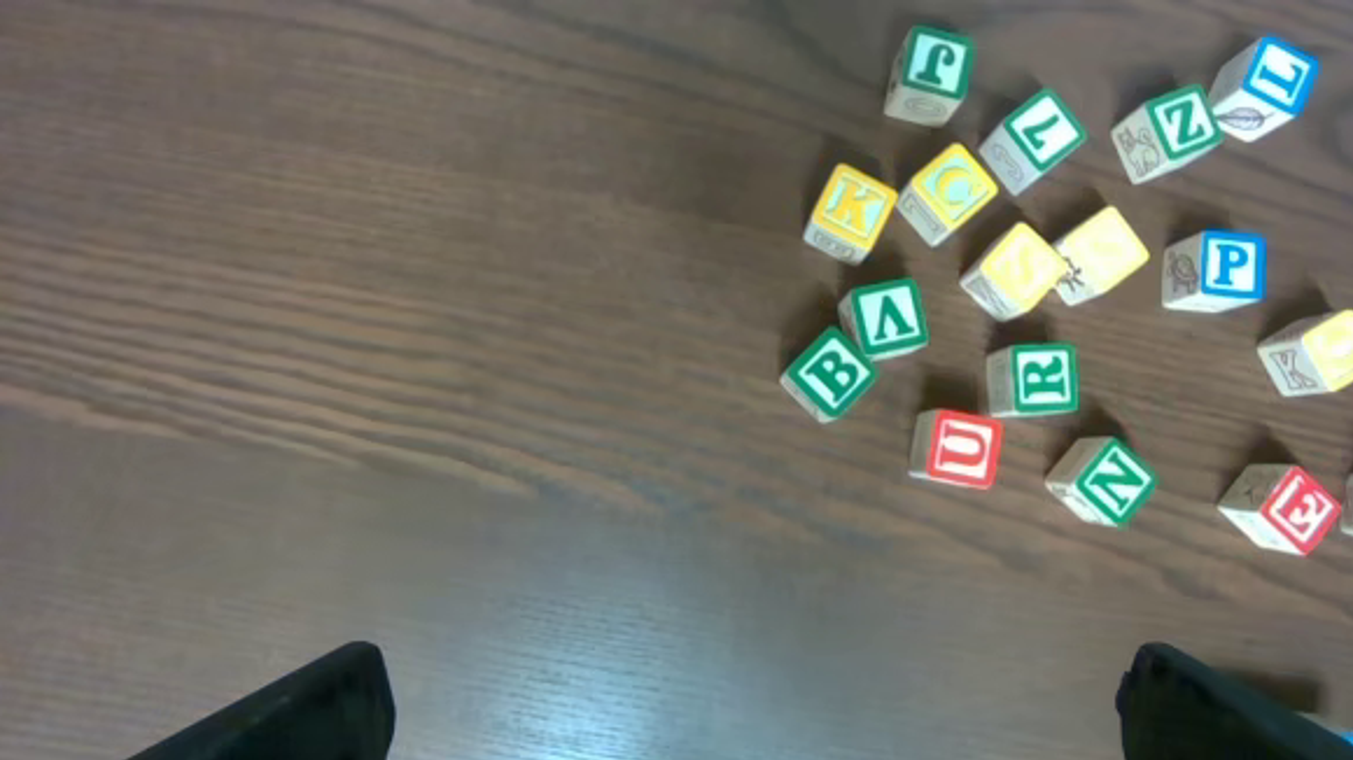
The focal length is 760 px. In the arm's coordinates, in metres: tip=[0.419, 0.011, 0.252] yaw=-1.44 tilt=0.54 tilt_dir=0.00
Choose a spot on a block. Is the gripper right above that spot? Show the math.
Block: pixel (1265, 80)
Going straight down, the gripper lands at: (702, 540)
Offset right in the picture ≈ 0.256 m
Offset up in the picture ≈ 0.215 m
Picture right, in the arm's axes = (cos(yaw), sin(yaw)) = (cos(-1.44), sin(-1.44)) = (0.130, -0.991)
Picture up, in the arm's axes = (-sin(yaw), cos(yaw)) = (0.991, 0.130)
Move = offset right × picture right + offset up × picture up = 0.256 × (0.130, -0.991) + 0.215 × (0.991, 0.130) = (0.246, -0.226) m
New position = tip + move = (0.419, 0.011) + (0.246, -0.226) = (0.665, -0.215) m
Length of the move = √(0.246² + (-0.226)²) = 0.334 m
Lined up (within 0.02 m)? 0.334 ≥ 0.02, so no
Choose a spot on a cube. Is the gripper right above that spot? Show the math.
Cube: pixel (1036, 138)
Going straight down, the gripper lands at: (702, 540)
Offset right in the picture ≈ 0.147 m
Offset up in the picture ≈ 0.182 m
Picture right, in the arm's axes = (cos(yaw), sin(yaw)) = (cos(-1.44), sin(-1.44)) = (0.130, -0.991)
Picture up, in the arm's axes = (-sin(yaw), cos(yaw)) = (0.991, 0.130)
Move = offset right × picture right + offset up × picture up = 0.147 × (0.130, -0.991) + 0.182 × (0.991, 0.130) = (0.199, -0.122) m
New position = tip + move = (0.419, 0.011) + (0.199, -0.122) = (0.618, -0.111) m
Length of the move = √(0.199² + (-0.122)²) = 0.233 m
Lined up (within 0.02 m)? 0.233 ≥ 0.02, so no
